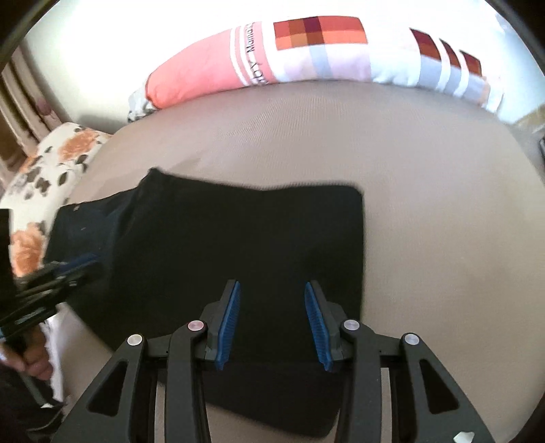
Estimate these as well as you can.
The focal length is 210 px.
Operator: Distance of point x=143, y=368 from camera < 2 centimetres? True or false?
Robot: False
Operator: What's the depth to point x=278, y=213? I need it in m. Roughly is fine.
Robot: Approx. 0.19 metres
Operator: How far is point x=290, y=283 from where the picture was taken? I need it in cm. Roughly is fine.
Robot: Approx. 15 centimetres
